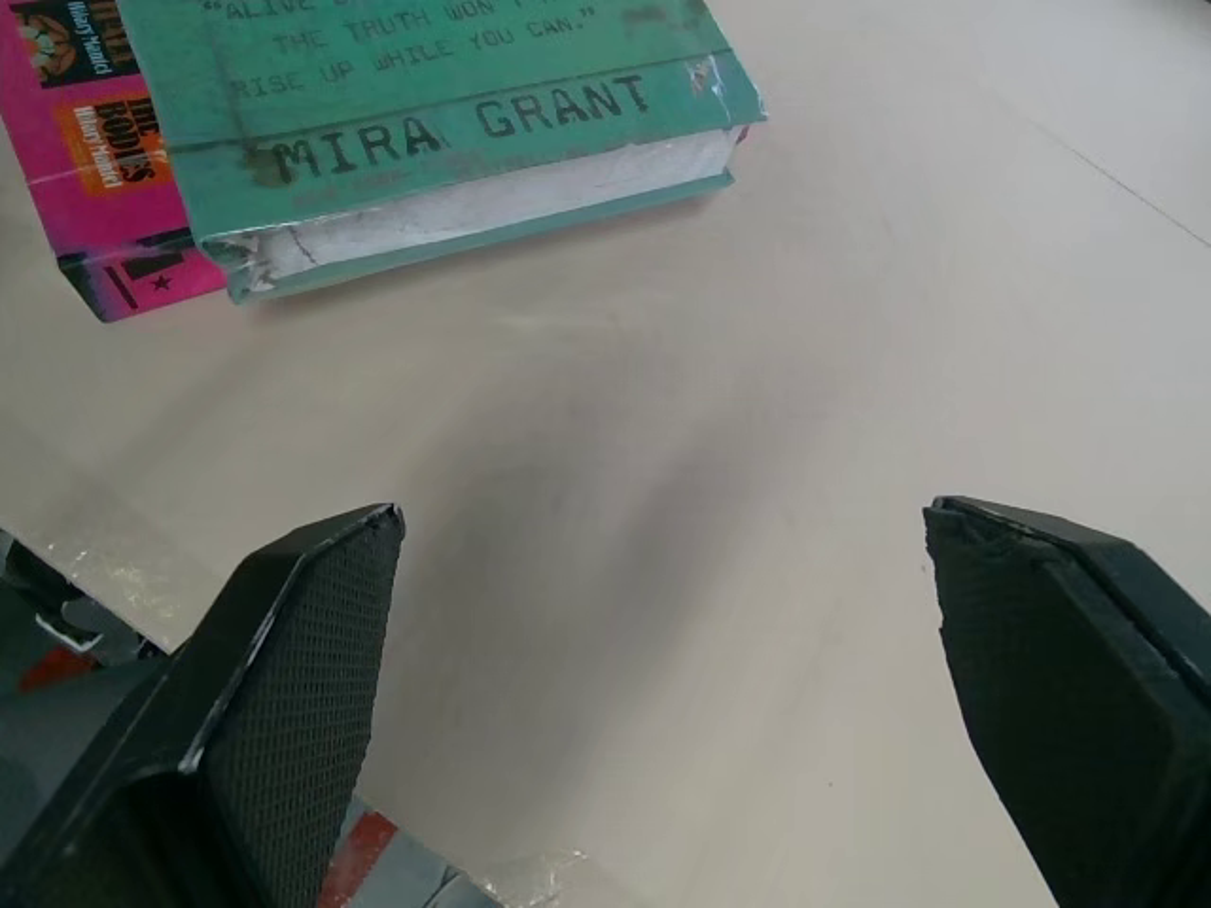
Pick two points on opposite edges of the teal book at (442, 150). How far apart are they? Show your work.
True size ≈ 15.4 cm
Opposite edges: (169, 150), (733, 150)
Size in pixels = 733 - 169 = 564 px
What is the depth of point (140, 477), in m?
0.182
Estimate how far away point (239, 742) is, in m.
0.060
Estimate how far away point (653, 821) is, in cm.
17.6
